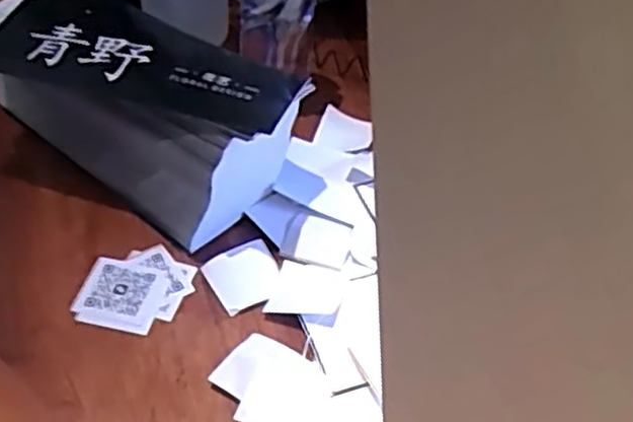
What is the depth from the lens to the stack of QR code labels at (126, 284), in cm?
45.3
